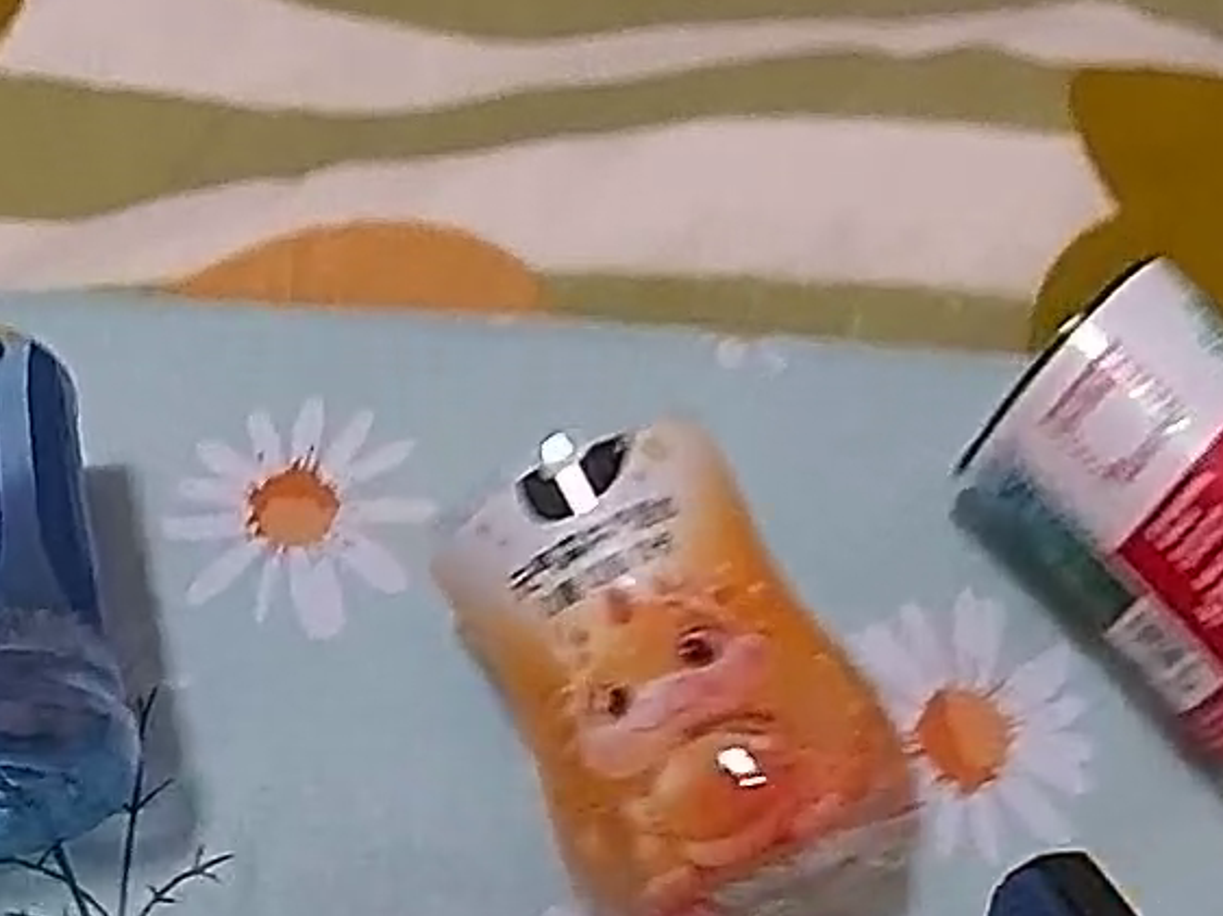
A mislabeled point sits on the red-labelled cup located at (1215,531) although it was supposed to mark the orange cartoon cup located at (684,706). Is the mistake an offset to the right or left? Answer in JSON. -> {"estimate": "right"}
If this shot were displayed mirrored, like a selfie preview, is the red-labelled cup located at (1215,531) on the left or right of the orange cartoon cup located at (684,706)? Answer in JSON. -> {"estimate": "left"}
